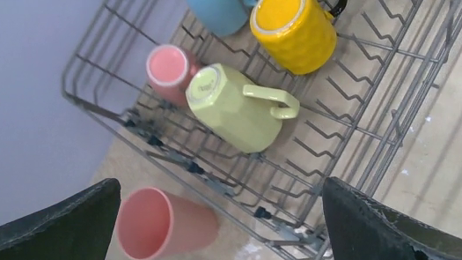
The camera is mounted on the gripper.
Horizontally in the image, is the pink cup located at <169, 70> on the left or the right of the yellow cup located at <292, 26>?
left
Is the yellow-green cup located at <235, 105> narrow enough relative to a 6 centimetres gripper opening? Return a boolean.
false
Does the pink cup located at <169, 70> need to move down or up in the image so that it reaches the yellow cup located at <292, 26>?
up
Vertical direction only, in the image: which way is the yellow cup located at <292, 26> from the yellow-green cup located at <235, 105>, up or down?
up
